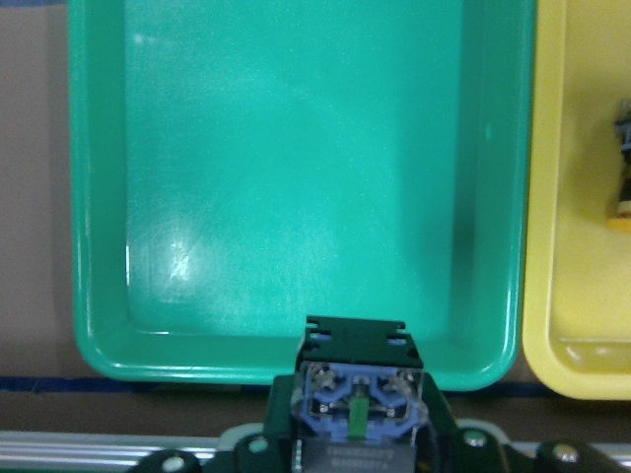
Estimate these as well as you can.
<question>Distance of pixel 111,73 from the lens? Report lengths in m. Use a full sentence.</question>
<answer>The camera is separated from pixel 111,73 by 0.261 m.</answer>
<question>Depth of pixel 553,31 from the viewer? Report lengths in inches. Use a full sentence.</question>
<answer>The z-distance from the camera to pixel 553,31 is 9.1 in.</answer>
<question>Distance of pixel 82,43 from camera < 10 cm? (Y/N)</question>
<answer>N</answer>
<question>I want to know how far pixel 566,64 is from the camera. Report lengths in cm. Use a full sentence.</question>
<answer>Pixel 566,64 lies at roughly 25.7 cm from the camera.</answer>
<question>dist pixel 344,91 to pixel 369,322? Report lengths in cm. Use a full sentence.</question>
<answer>A straight line from pixel 344,91 to pixel 369,322 would be 16.0 cm long.</answer>
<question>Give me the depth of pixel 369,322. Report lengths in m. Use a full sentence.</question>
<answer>In this image, the depth of pixel 369,322 is roughly 0.150 m.</answer>
